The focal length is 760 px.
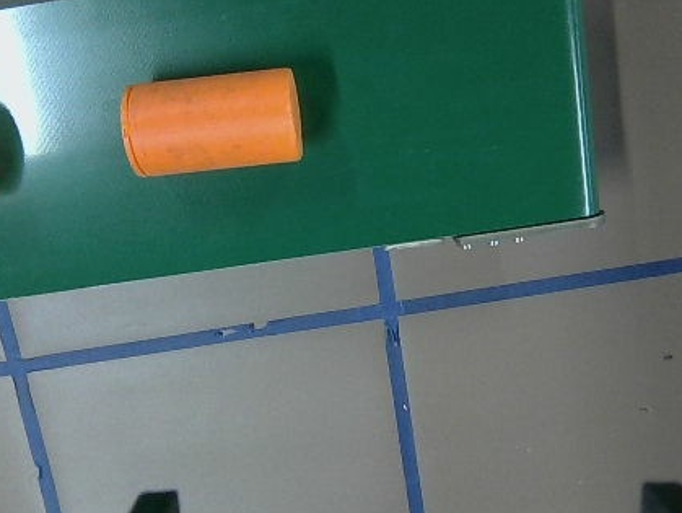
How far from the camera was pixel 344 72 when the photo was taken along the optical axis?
0.381m

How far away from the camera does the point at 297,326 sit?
48.9cm

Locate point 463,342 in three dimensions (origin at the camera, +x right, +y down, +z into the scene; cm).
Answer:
(7.9, 5.6, 49.1)

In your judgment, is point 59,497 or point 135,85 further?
point 59,497

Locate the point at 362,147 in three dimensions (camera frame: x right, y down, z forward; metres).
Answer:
(0.011, -0.056, 0.389)

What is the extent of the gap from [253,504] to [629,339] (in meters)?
0.273

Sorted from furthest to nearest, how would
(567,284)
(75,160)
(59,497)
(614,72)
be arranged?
1. (59,497)
2. (567,284)
3. (614,72)
4. (75,160)

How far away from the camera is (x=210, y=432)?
0.508m

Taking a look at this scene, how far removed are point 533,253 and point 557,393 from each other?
0.320 feet

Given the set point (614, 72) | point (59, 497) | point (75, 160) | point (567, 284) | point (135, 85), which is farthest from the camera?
point (59, 497)

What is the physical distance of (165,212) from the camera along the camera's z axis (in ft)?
1.307

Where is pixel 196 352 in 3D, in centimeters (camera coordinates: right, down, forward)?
(-9.4, 6.2, 49.3)

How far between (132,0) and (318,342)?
235 mm

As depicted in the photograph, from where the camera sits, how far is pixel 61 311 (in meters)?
0.487

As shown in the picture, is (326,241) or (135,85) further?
(326,241)

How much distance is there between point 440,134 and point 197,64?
0.421ft

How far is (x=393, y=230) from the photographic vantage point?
1.304ft

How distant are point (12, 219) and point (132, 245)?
65 millimetres

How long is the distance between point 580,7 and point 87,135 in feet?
0.850

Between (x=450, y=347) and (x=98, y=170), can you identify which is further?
(x=450, y=347)

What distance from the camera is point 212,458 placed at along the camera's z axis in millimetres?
513

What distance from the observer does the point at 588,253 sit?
475 mm

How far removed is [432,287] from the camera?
48.2 cm
